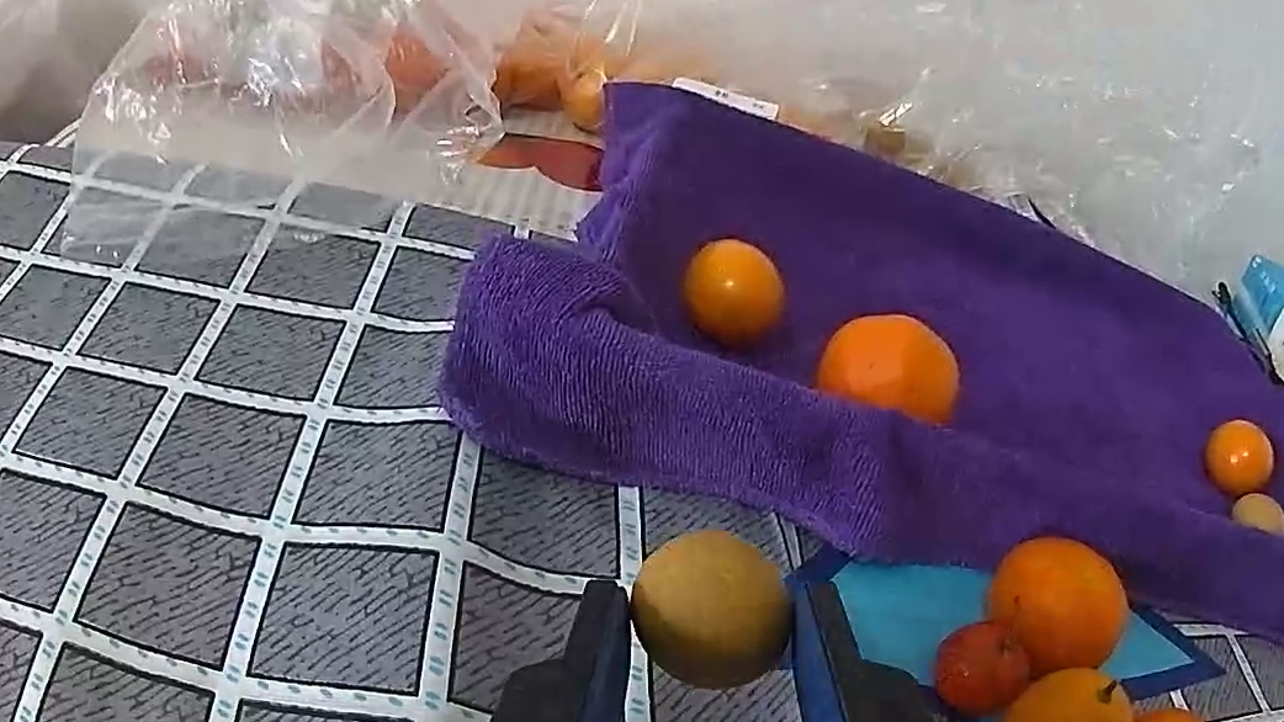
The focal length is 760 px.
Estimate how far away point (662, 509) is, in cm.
19.0
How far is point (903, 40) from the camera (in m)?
0.404
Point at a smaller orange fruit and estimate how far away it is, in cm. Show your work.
Position in the image: (731, 286)
Endpoints: (695, 254), (769, 329)
Span in the image = sqrt((769 - 695)^2 + (329 - 254)^2) = 105 px
Real span ≈ 3.3 cm
Distance = focal length * real span / span in the image = 760 * 3.3 / 105 = 23.9 cm
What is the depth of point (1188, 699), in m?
0.190
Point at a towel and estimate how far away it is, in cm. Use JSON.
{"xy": [1101, 381], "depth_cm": 31.9}
